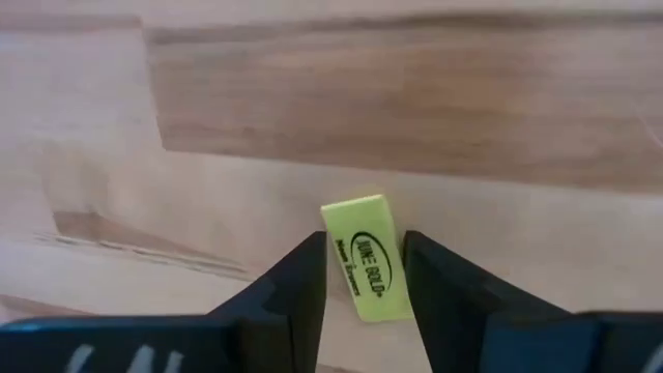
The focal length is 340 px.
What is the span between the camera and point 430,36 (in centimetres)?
8.6

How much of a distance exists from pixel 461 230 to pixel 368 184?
0.03 metres

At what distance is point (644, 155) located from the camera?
0.273 feet

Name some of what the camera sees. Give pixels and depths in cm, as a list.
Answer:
- small yellow-green eraser (362, 254): 11.1 cm

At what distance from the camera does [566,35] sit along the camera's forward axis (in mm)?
79

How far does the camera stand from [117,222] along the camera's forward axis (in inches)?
5.59

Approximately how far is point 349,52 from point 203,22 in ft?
0.15

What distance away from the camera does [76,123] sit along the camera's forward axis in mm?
128

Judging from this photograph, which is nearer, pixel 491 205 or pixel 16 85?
pixel 491 205

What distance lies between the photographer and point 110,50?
4.41 inches

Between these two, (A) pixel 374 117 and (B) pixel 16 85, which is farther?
(B) pixel 16 85

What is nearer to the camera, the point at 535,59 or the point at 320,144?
the point at 535,59

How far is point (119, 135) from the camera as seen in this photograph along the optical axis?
0.12 metres

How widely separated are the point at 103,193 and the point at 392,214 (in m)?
0.12

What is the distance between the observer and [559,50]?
0.08m

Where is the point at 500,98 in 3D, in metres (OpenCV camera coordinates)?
(0.042, -0.023, 0.088)

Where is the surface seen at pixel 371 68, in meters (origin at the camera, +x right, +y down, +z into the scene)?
(0.009, -0.033, 0.093)
